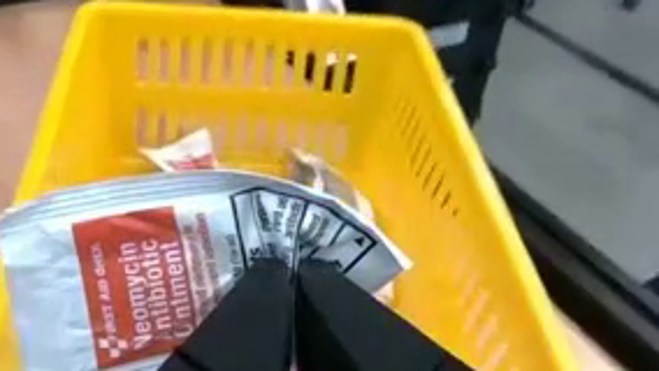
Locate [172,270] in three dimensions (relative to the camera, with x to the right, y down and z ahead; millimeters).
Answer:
(-23, 12, 107)

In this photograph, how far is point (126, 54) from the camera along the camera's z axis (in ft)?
0.782

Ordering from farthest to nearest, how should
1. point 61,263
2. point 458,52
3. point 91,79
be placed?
point 458,52
point 91,79
point 61,263

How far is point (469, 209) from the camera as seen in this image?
0.630 ft

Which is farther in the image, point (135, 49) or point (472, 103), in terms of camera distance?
point (472, 103)

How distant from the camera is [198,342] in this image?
76 millimetres

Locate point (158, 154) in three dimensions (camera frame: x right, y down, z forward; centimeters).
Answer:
(-5.8, -1.1, 25.0)

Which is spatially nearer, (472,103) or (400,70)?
(400,70)

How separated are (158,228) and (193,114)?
15.0 cm

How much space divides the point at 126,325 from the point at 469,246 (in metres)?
0.106

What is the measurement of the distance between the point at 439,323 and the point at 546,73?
1.943 m

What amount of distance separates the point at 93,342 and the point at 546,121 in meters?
1.833

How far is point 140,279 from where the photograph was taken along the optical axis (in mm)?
106

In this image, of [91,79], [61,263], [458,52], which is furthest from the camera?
[458,52]

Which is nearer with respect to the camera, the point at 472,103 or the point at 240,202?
the point at 240,202

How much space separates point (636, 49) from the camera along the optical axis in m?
2.235

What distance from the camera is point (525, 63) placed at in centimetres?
207.1

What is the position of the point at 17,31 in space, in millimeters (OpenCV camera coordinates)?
(-142, -70, 324)

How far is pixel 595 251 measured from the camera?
0.865ft

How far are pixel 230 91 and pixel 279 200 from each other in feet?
0.475

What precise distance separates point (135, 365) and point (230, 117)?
160mm

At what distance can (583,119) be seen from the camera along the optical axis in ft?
6.181

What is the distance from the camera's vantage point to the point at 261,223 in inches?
4.43
